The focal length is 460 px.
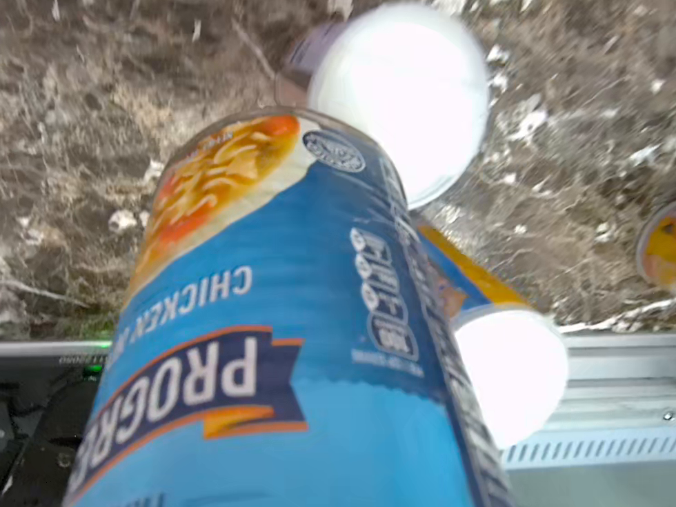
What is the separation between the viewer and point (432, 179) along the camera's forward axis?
0.177 m

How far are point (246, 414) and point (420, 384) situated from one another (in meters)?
0.031

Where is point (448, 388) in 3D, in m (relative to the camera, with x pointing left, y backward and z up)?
(-0.019, -0.085, -0.023)

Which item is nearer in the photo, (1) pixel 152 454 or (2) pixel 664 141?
(1) pixel 152 454

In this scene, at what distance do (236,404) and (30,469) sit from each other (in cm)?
27.5

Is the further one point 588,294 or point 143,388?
point 588,294

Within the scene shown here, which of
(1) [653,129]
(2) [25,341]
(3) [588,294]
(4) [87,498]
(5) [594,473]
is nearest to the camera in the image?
(4) [87,498]

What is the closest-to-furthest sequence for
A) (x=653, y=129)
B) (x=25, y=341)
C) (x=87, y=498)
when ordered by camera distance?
(x=87, y=498)
(x=25, y=341)
(x=653, y=129)

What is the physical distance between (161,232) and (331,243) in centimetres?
4.0

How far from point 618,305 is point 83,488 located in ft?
1.354

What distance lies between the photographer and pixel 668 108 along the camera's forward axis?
1.094 ft

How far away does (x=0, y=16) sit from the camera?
22.1 cm

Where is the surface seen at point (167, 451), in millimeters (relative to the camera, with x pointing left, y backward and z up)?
(26, -66, -28)

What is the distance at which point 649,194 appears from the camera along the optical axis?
357mm

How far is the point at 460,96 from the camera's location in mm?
168

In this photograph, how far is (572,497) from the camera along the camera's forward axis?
1.533 ft

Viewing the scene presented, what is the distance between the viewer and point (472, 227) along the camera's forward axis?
1.091 feet

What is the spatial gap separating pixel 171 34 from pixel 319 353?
0.226 meters

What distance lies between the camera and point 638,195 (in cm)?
35.4

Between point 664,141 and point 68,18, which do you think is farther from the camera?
point 664,141

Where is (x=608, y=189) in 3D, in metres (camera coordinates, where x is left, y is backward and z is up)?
(-0.185, -0.346, 0.041)

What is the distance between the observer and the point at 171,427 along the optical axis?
68 millimetres

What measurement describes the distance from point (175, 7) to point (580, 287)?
334 mm
